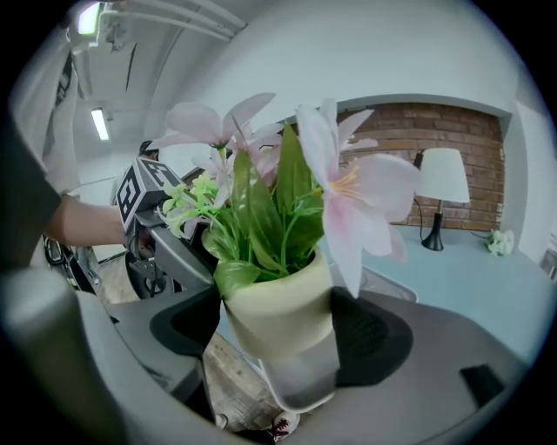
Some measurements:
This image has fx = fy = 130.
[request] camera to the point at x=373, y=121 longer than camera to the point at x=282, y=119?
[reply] No.
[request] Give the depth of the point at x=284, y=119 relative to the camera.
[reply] About 65.3 cm.
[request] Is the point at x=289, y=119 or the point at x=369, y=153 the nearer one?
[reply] The point at x=369, y=153.
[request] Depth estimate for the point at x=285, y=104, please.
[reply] About 61.5 cm.
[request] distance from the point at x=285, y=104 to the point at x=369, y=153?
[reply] About 54.8 cm.
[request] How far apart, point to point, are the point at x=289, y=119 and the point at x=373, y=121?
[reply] About 47.4 cm.
